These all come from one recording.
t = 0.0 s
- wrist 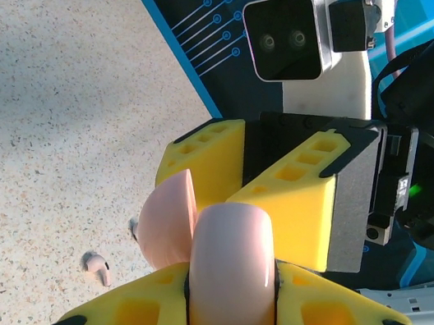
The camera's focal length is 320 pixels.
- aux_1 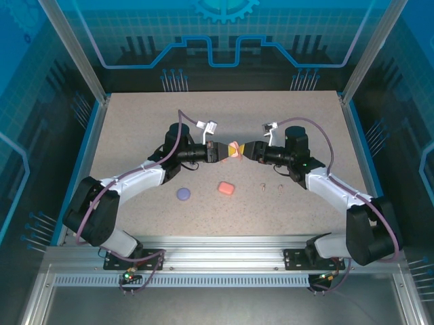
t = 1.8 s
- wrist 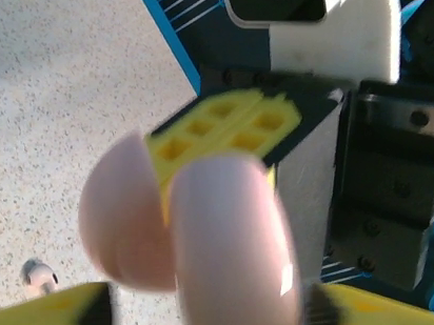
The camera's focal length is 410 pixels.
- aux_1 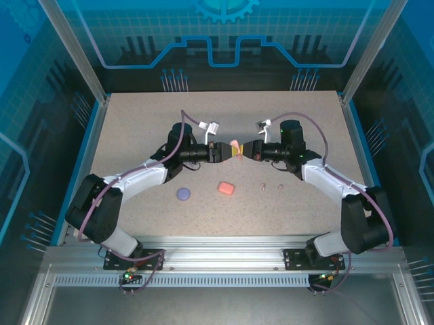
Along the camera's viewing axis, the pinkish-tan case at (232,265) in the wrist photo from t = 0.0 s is 6.8 cm out.
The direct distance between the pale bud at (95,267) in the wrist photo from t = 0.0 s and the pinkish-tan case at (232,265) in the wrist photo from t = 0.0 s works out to 26.6 cm.
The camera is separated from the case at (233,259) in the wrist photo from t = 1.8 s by 7.5 cm.
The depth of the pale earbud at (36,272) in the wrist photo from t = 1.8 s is 28.5 cm.
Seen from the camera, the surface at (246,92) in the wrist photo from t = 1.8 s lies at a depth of 14.2 cm.
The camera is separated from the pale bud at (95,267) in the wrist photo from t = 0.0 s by 29.6 cm.
